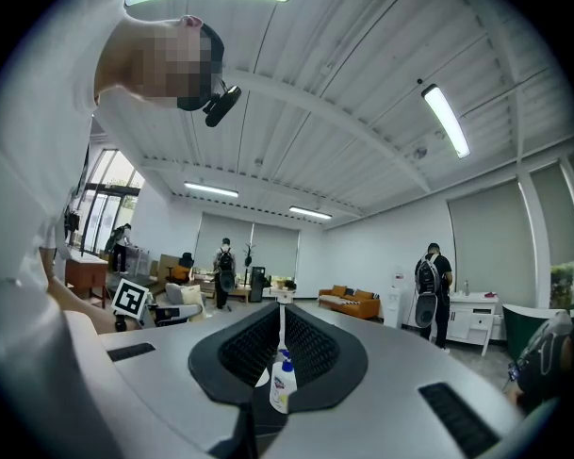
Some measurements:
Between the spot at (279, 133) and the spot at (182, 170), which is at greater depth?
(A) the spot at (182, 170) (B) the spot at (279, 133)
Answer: (A) the spot at (182, 170)
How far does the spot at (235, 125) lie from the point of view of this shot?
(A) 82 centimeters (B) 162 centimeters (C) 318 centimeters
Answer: (B) 162 centimeters
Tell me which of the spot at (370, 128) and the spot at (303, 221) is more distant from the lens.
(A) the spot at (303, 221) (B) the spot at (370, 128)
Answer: (A) the spot at (303, 221)
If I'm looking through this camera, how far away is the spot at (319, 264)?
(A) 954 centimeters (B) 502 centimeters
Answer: (B) 502 centimeters
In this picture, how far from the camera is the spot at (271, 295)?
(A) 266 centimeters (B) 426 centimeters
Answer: (B) 426 centimeters
